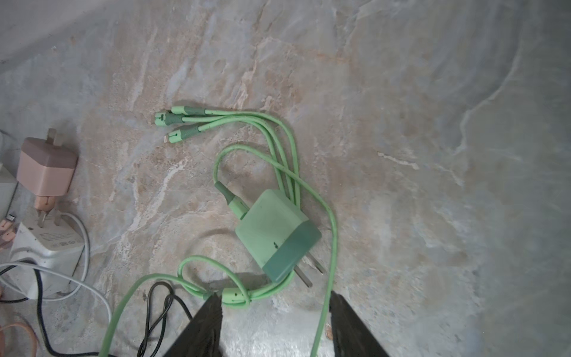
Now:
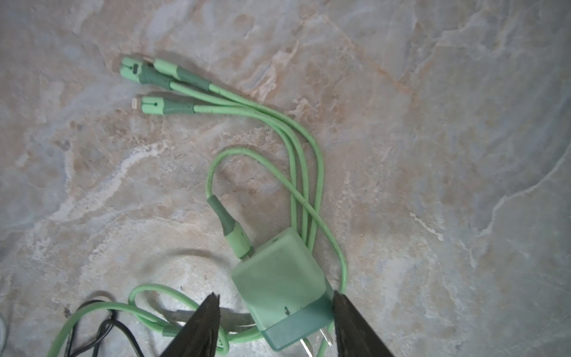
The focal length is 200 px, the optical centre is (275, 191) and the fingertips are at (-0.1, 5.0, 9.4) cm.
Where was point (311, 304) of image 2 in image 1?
[292, 234]
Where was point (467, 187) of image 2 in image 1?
[426, 115]
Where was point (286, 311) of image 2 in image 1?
[275, 245]
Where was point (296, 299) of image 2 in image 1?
[280, 234]
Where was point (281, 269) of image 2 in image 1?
[265, 214]
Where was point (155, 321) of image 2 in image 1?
[198, 290]
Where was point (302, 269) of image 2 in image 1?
[280, 209]
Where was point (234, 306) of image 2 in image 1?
[252, 269]
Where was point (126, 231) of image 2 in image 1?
[172, 226]
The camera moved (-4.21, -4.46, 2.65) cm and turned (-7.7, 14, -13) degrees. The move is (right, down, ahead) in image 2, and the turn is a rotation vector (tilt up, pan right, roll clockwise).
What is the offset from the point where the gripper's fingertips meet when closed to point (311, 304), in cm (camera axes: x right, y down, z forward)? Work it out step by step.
In image 1: (292, 234)
Lens distortion: small
Without the rotation = (292, 234) rotated by (7.7, -14, 13) degrees = (236, 204)
Parallax in y = 204 - 304 = -100 px
Pixels from centre = 204 - 191 = 13 px
Depth = (focal length × move down - pixels from centre × move ahead) / parallax = (200 × (-4.46) - 13 × 2.65) / (-100) = (-892 - 34.45) / (-100) = -926.45 / (-100) = 9.3 cm
Right of the camera ≈ 1.7 cm
Down from the camera ≈ 4.9 cm
Offset = (right, down, depth) - fingertips = (1.7, 4.9, 9.3) - (-0.1, 5.0, 9.4) = (1.8, -0.1, -0.1) cm
Is that point where the fingertips would close? yes
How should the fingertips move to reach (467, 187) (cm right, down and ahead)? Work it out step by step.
In image 1: (426, 115)
Lens distortion: small
Without the rotation = (426, 115) rotated by (7.7, -14, 13) degrees = (379, 124)
Parallax in x = 379 - 467 = -88 px
Pixels from centre = 379 - 275 = 104 px
Depth = (focal length × move right - pixels from centre × move ahead) / parallax = (200 × (-4.21) - 104 × 2.65) / (-88) = (-842 - 275.6) / (-88) = -1117.6 / (-88) = 12.7 cm
Right of the camera = (x - centre x) × depth / focal length = (467 - 275) × 12.7 / 200 = 12.2 cm
Down from the camera = (y - centre y) × depth / focal length = (187 - 191) × 12.7 / 200 = -0.3 cm
Offset = (right, down, depth) - fingertips = (12.2, -0.3, 12.7) - (-0.1, 5.0, 9.4) = (12.3, -5.3, 3.3) cm
Is that point where the fingertips would close? no
